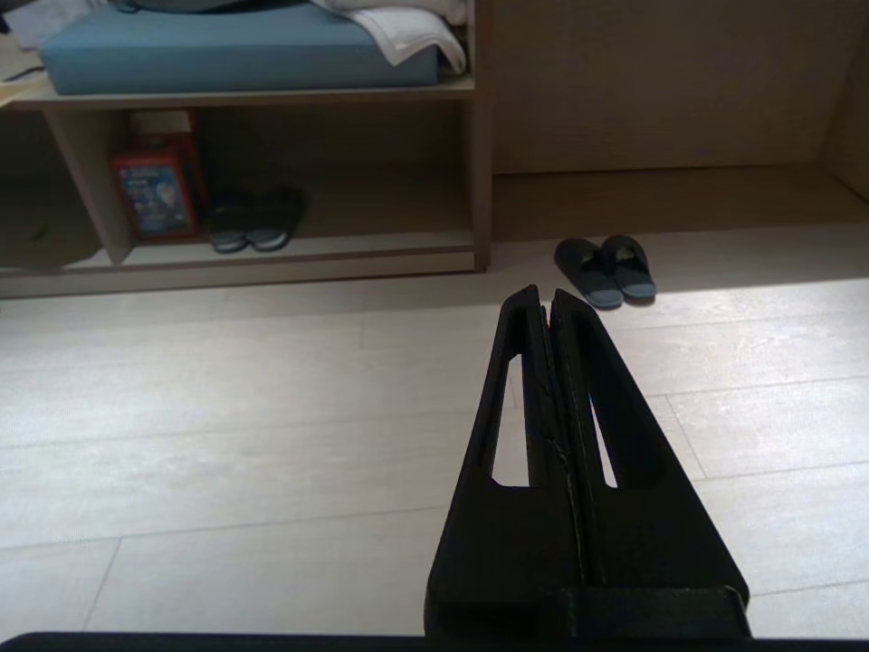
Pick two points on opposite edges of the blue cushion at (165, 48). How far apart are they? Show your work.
True size ~ 58.6 cm
Edges: (40, 51), (375, 44)
Size in the image = sqrt((375 - 40)**2 + (51 - 44)**2) = 335 px
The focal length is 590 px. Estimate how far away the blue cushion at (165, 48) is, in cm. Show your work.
Depth = focal length * true size / size in the image = 590 * 58.6 / 335 = 103.2 cm
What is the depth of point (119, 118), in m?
1.281
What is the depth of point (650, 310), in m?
1.297
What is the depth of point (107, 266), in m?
1.263
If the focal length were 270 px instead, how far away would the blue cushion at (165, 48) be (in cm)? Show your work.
Depth = focal length * true size / size in the image = 270 * 58.6 / 335 = 47.2 cm
